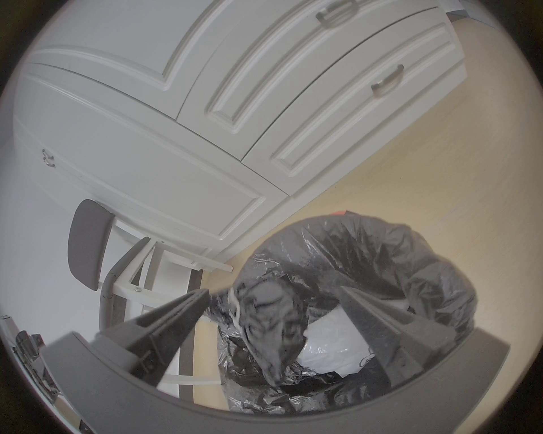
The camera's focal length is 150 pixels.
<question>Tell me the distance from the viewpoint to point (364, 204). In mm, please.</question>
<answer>Roughly 332mm from the viewpoint.</answer>
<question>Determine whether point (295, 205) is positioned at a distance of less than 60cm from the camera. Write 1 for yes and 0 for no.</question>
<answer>1</answer>
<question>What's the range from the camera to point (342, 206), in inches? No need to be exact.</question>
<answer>The depth is 15in.</answer>
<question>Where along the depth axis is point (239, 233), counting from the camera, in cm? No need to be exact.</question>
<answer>The depth is 58cm.</answer>
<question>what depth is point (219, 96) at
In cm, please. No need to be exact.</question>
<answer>23cm from the camera.</answer>
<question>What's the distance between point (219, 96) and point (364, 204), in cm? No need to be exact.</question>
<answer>I get 41cm.</answer>
